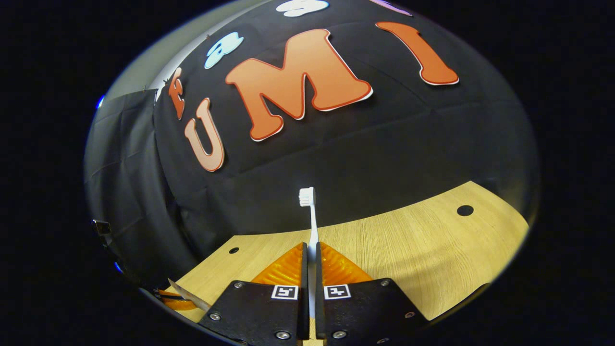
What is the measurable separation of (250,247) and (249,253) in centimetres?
4.7

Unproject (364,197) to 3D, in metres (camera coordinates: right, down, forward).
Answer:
(0.179, 0.074, 0.463)

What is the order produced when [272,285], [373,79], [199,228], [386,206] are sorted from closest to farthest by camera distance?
1. [272,285]
2. [373,79]
3. [386,206]
4. [199,228]

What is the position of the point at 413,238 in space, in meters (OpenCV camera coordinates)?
(0.275, 0.180, 0.304)

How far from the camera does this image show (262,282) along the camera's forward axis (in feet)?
0.238

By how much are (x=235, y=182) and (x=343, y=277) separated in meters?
0.597

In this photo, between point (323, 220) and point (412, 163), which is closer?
point (412, 163)

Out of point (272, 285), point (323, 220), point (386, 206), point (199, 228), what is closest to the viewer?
point (272, 285)

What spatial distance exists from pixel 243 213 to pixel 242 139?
39.3 cm

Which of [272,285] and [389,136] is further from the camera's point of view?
[389,136]

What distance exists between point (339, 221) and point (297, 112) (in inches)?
17.21

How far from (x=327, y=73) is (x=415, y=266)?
0.562 meters

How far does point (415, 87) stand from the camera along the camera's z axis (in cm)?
26.3

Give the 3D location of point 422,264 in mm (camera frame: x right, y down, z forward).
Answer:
(249, 214, 211)

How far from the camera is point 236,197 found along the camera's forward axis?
0.623m

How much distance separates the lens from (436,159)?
33.6 cm

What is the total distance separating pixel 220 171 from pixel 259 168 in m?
0.211

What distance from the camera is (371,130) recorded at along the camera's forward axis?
36.2 cm

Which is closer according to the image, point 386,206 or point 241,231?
point 386,206

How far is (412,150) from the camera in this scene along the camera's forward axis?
0.351 metres

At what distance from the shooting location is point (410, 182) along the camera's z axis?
0.396 m

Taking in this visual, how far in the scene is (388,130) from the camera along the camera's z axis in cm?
34.8

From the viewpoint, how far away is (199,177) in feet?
2.137
